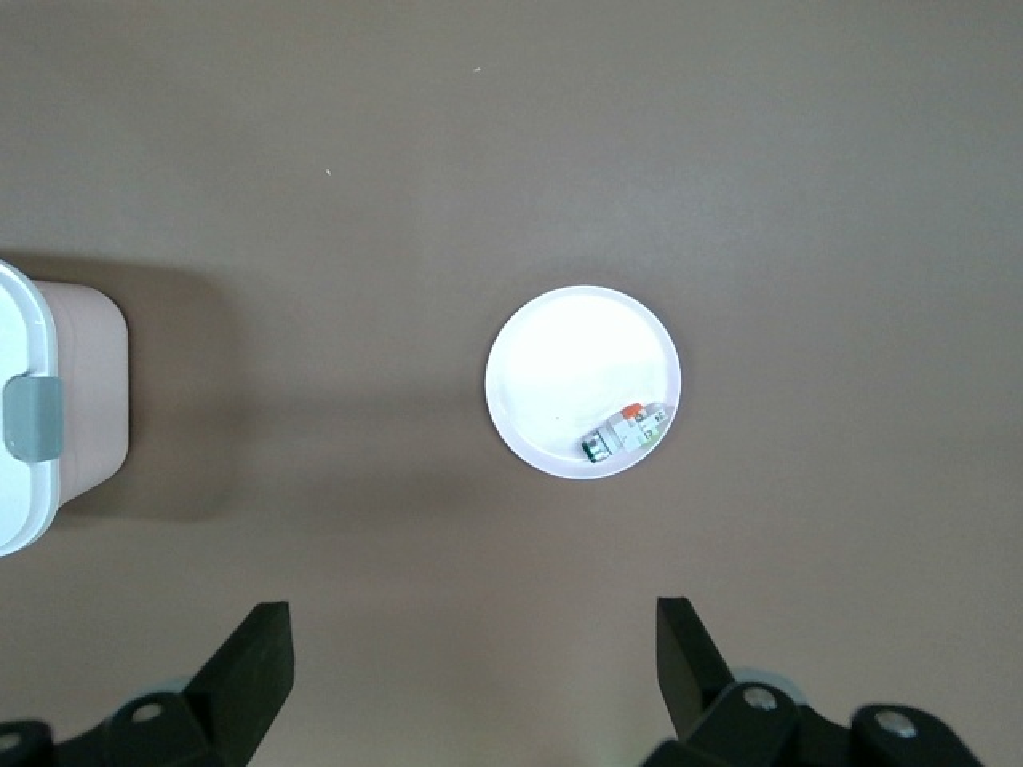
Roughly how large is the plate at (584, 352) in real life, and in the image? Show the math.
Real span ≈ 18.7 cm
Edge pixels: (485, 382), (681, 382)
Span in pixels = 681 - 485 = 196 px
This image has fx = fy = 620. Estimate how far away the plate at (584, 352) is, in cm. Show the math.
Distance from the camera = focal length × real span / span in pixels = 620 × 18.7 / 196 = 59.2 cm
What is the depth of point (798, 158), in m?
0.568
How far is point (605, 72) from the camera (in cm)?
56.3
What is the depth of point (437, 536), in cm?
62.8
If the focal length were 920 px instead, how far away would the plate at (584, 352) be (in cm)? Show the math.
Distance from the camera = focal length × real span / span in pixels = 920 × 18.7 / 196 = 87.8 cm
